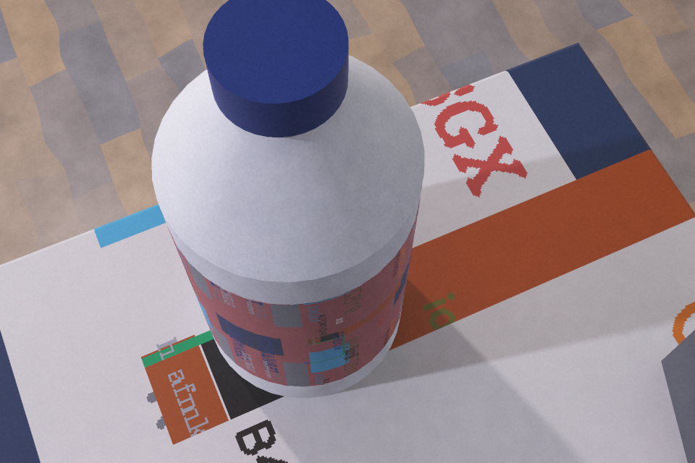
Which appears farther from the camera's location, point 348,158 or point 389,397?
point 389,397

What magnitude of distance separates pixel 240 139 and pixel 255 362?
104mm

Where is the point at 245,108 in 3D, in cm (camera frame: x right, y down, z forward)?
(-2.1, -2.5, 18.4)

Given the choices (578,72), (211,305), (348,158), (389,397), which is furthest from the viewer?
(578,72)

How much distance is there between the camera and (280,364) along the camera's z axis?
0.903 ft

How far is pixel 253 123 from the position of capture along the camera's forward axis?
0.617 feet

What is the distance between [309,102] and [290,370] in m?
0.120

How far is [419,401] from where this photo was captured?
1.017ft

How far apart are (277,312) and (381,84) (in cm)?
6.4

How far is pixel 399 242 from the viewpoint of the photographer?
0.229 m

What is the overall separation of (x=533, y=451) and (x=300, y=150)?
6.18 inches

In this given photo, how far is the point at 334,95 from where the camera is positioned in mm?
188

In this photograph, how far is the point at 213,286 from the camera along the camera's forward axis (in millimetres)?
233

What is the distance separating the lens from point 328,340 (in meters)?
0.258

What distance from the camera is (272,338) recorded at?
253 mm

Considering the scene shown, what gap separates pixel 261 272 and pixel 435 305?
4.90 inches

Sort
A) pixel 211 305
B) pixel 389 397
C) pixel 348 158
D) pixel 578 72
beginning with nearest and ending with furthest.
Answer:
1. pixel 348 158
2. pixel 211 305
3. pixel 389 397
4. pixel 578 72

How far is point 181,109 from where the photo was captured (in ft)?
0.725

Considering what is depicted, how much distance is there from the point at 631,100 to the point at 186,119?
1.063 m

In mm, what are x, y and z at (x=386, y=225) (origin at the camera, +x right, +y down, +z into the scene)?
(9, -1, 217)

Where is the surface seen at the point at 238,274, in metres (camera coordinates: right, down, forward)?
(-0.026, 0.010, 0.214)

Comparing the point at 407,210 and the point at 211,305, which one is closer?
the point at 407,210

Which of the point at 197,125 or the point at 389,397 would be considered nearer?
the point at 197,125
